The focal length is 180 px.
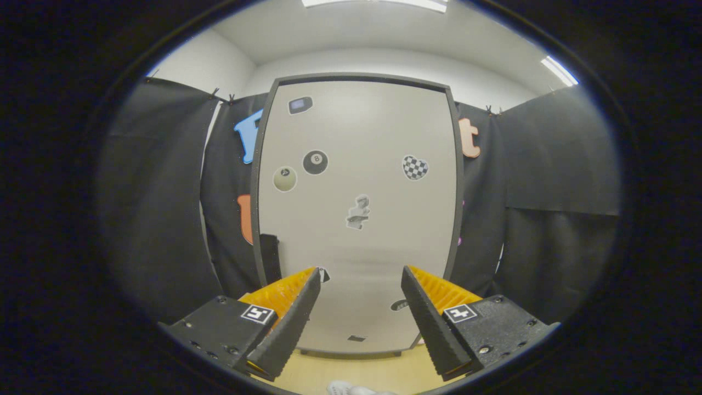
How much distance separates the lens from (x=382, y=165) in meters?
0.282

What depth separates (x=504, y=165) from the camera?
2.452 feet

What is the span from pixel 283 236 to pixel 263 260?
6.7 centimetres

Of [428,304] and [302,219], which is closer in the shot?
[428,304]

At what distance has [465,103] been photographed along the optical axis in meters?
0.985

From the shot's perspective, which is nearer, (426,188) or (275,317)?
(275,317)

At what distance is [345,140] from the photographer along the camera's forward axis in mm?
283

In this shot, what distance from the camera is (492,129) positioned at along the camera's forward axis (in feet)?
2.573

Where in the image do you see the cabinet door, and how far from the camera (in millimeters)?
[356, 164], 284 millimeters

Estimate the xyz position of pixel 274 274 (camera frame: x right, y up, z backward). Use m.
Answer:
(-0.151, -0.158, -0.275)

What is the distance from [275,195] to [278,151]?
3.63 inches

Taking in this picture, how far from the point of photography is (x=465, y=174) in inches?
39.46

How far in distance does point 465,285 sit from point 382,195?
1189 millimetres

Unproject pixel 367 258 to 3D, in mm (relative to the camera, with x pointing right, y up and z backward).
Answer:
(19, -114, -287)

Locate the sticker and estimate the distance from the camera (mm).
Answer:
(357,212), 286 mm

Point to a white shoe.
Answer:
(354, 391)

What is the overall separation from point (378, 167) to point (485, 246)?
1.071m

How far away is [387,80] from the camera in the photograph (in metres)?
0.272

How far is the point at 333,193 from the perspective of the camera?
286 mm

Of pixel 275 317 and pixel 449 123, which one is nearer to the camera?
pixel 275 317
